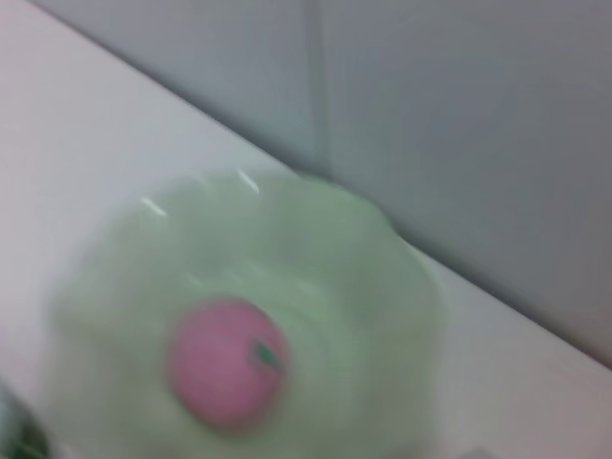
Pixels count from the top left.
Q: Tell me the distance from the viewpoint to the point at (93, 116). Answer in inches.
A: 21.5 inches
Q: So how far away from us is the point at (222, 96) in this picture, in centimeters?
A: 51.1 centimeters
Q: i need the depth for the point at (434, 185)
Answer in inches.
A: 16.0 inches
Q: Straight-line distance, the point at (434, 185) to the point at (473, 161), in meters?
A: 0.040 meters
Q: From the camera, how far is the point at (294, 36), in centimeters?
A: 40.9 centimeters
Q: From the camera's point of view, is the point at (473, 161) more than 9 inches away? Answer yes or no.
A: yes
